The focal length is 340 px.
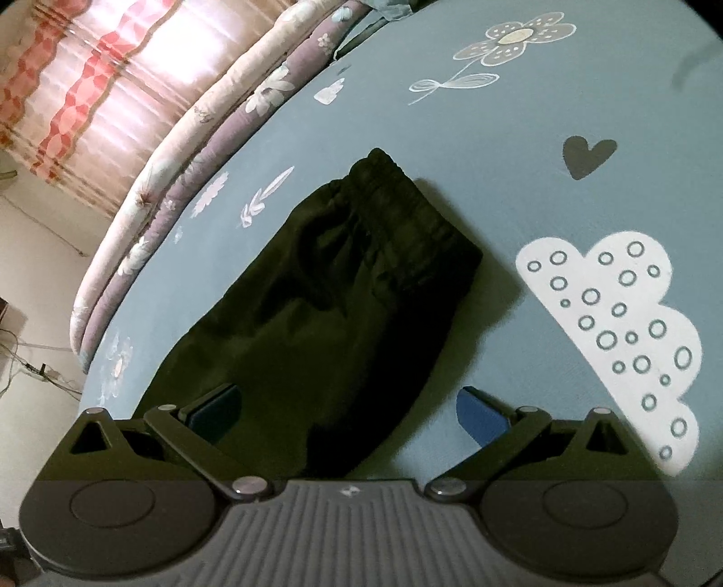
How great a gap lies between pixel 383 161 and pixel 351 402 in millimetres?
136

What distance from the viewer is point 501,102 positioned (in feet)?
0.71

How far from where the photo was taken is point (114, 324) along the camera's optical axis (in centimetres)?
93.3

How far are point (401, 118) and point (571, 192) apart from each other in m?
0.21

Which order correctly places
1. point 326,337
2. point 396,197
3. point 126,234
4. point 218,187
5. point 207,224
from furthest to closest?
point 126,234 > point 218,187 > point 207,224 > point 326,337 > point 396,197

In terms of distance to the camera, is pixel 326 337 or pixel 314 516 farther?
pixel 326 337

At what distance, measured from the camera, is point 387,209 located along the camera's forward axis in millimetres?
168

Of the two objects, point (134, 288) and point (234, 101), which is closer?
point (234, 101)

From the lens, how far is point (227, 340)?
28.3 centimetres

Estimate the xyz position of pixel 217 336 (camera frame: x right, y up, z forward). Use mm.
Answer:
(-125, -24, 294)

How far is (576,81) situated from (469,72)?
12.9 centimetres

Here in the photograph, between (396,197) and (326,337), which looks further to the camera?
(326,337)

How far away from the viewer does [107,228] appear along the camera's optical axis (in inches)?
84.54

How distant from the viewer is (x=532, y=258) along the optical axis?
0.15 m

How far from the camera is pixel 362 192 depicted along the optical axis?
189 millimetres

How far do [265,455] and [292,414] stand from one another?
0.113 ft

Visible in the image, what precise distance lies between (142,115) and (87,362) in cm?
168.7

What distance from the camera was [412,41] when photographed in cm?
42.4

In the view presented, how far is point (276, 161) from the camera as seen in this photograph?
1.609 feet

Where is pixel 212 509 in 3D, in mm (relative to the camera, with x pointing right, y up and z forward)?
(-25, -35, 48)

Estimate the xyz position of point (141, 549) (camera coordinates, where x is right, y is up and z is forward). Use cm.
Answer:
(-3.2, -3.6, 3.3)

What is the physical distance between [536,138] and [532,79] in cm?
9.0

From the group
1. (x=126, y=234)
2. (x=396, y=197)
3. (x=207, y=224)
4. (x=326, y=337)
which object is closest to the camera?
(x=396, y=197)
